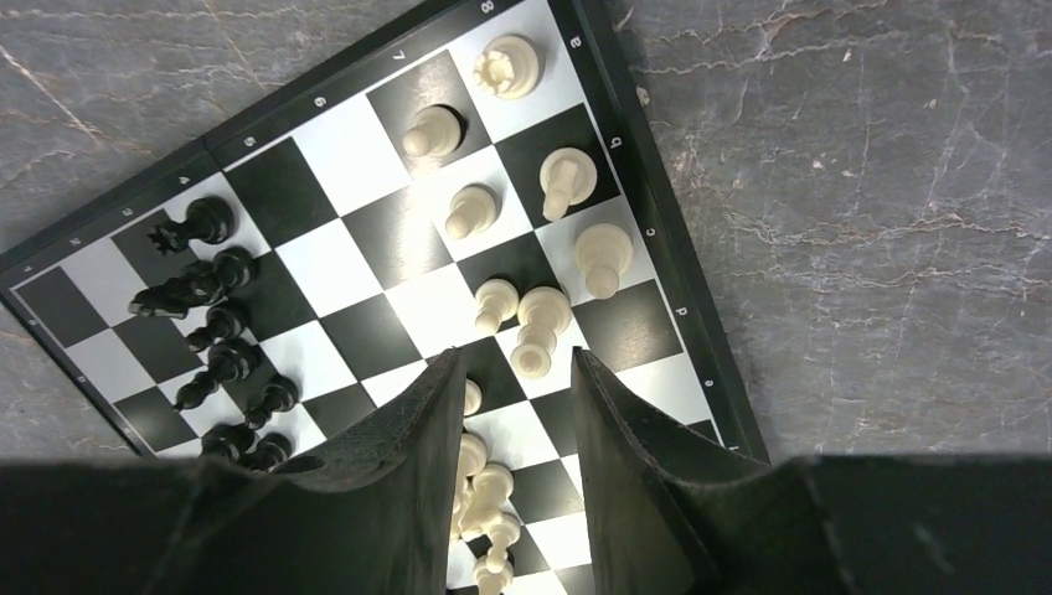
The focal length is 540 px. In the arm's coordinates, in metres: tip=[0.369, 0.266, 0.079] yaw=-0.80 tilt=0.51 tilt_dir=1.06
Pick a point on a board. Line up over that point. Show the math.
Board: at (360, 298)
Where the gripper would land: (535, 305)
Gap right in the image ≈ -0.069 m
Gap up in the image ≈ -0.005 m
Image right, in the arm's axes = (cos(yaw), sin(yaw)) = (cos(-0.80), sin(-0.80)) = (0.697, -0.717)
Image up, in the arm's axes = (-sin(yaw), cos(yaw)) = (0.717, 0.697)
Move = gap right × image right + gap up × image up = -0.069 × (0.697, -0.717) + (-0.005) × (0.717, 0.697) = (-0.052, 0.046) m
Goal = tip + move = (0.369, 0.266) + (-0.052, 0.046) = (0.317, 0.312) m
Length of the move = √((-0.052)² + 0.046²) = 0.069 m
Lined up before the move (within 0.02 m)? 0.069 ≥ 0.02, so no
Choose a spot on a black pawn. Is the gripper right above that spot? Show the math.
Black pawn: at (279, 399)
Where the gripper would land: (535, 305)
Gap right in the image ≈ -0.107 m
Gap up in the image ≈ -0.050 m
Image right, in the arm's axes = (cos(yaw), sin(yaw)) = (cos(-0.80), sin(-0.80)) = (0.697, -0.717)
Image up, in the arm's axes = (-sin(yaw), cos(yaw)) = (0.717, 0.697)
Move = gap right × image right + gap up × image up = -0.107 × (0.697, -0.717) + (-0.050) × (0.717, 0.697) = (-0.110, 0.042) m
Goal = tip + move = (0.369, 0.266) + (-0.110, 0.042) = (0.259, 0.308) m
Length of the move = √((-0.110)² + 0.042²) = 0.118 m
Lined up (within 0.02 m)? 0.118 ≥ 0.02, so no
